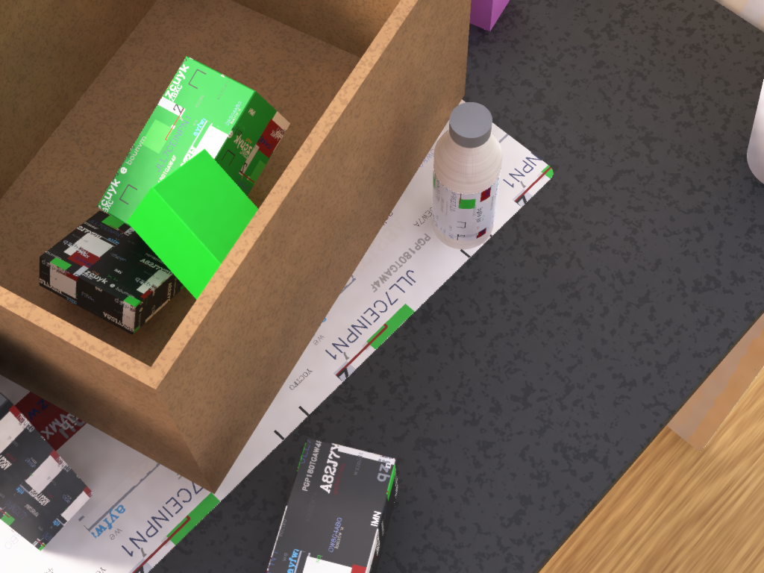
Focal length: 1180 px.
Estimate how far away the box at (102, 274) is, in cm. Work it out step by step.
True span ≈ 9.4 cm
Edge pixels: (67, 235), (145, 322)
Apparent span = √((145 − 67)² + (322 − 235)²) = 117 px
Depth = focal length × true span / apparent span = 1180 × 9.4 / 117 = 94.8 cm
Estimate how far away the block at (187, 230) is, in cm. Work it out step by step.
True span ≈ 7.6 cm
Edge pixels: (158, 257), (237, 186)
Apparent span = √((237 − 158)² + (257 − 186)²) = 106 px
Depth = focal length × true span / apparent span = 1180 × 7.6 / 106 = 84.6 cm
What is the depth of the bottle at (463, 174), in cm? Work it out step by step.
True span ≈ 4.8 cm
Edge pixels: (433, 174), (499, 176)
Apparent span = √((499 − 433)² + (176 − 174)²) = 66 px
Depth = focal length × true span / apparent span = 1180 × 4.8 / 66 = 85.8 cm
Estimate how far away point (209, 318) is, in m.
0.70
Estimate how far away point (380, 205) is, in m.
0.93
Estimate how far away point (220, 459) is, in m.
0.84
